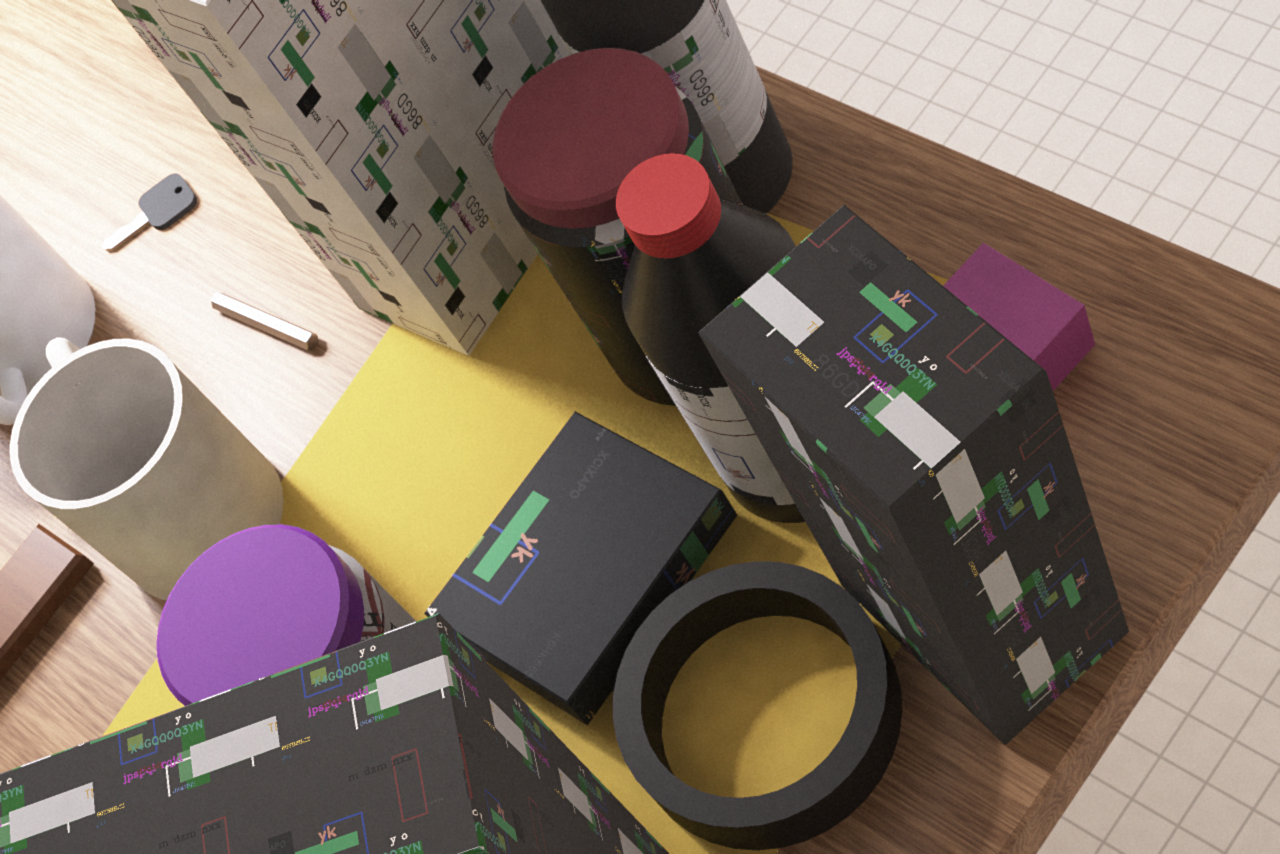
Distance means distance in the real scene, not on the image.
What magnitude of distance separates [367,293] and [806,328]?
12.04 inches

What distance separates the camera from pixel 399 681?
54.7cm

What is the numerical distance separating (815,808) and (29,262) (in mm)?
415

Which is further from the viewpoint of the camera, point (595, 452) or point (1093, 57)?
point (1093, 57)

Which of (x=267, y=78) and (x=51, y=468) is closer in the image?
(x=267, y=78)

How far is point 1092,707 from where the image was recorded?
2.355 feet

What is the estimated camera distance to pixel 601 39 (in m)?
0.759

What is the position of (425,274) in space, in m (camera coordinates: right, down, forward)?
(-0.082, -0.058, 0.828)

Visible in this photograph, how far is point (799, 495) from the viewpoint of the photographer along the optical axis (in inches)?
27.23

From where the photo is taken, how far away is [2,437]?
3.052 ft

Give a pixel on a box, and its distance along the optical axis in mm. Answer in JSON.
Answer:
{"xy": [925, 468], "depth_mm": 577}

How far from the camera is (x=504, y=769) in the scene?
0.560 metres

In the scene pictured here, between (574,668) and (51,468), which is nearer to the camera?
(574,668)

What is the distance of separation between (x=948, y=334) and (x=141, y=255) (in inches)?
18.70

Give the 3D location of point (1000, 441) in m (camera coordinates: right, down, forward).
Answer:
(0.098, 0.004, 0.589)

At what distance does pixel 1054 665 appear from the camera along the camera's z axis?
27.72 inches

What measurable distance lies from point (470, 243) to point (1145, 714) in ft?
3.202

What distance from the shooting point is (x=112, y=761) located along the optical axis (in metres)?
0.562
